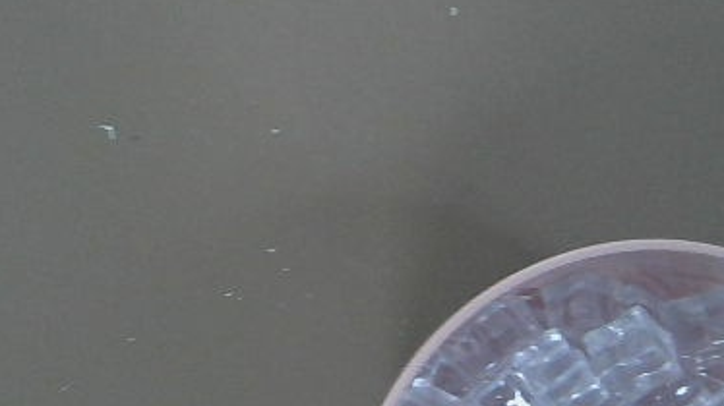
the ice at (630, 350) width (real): 29 mm.
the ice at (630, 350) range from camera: 321 mm.
